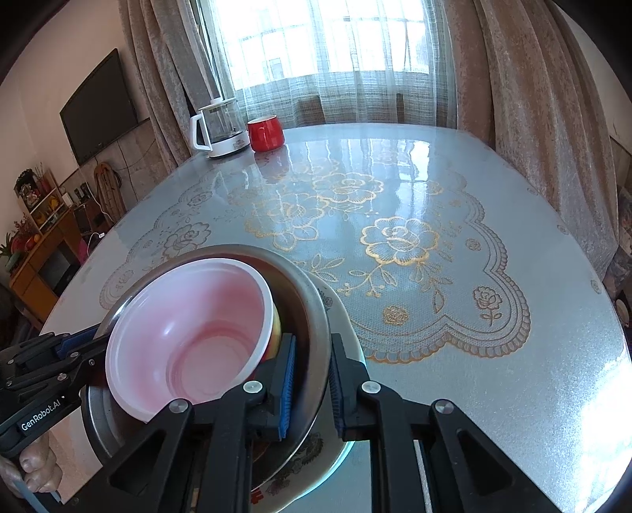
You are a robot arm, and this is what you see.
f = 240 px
From the camera, how far is the spot at (372, 240)?
Answer:
26.3 cm
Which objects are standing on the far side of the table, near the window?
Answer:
A kettle with a clear body and a mug are standing there.
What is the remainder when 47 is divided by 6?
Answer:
The remainder is 5.
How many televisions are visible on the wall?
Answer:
There is one television on the wall.
how far away is the spot at (230, 312) from the camera in this shot
Answer:
16.0 cm
Give me the range from the camera to the floral plate at (316, 454).
Answer:
9.0 cm
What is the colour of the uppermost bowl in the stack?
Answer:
The uppermost bowl is pink.
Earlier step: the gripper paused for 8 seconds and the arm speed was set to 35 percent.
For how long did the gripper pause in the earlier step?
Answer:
The gripper paused for 8 seconds.
